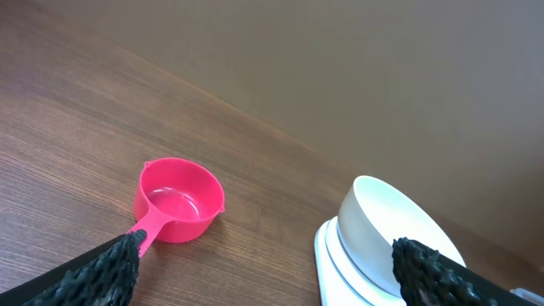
Operator: Work out how far the spot at pixel (405, 172) is from the camera's viewpoint. Report lengths in cm.
Robot: 69.1
Operator: Range to the spot at pixel (371, 195) in cm?
Robot: 40.9
Operator: Find the depth of the spot at pixel (348, 172). Report lengths in cm.
Robot: 64.7
